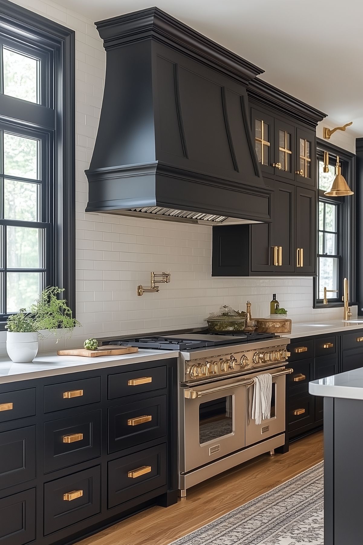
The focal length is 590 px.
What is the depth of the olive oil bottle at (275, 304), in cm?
555.9
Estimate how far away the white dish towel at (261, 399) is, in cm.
430.5
